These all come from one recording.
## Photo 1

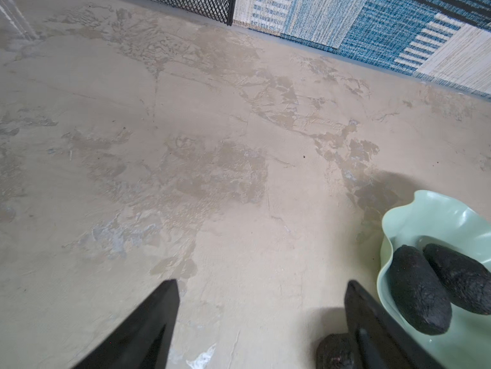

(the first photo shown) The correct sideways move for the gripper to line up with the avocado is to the right.
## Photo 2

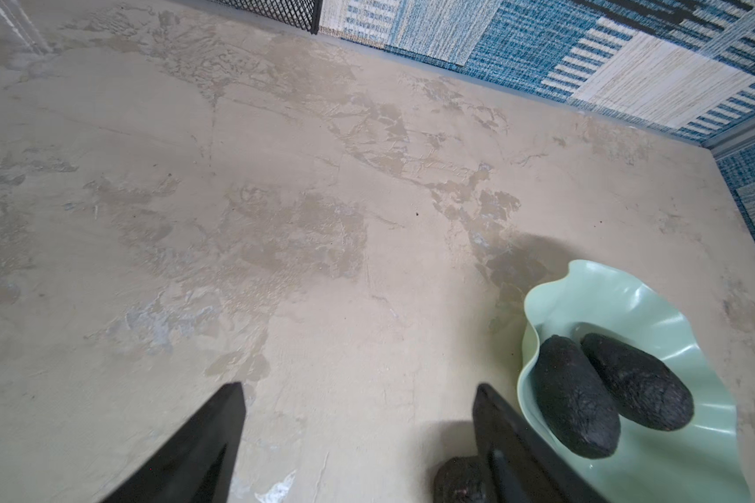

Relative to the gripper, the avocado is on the right.
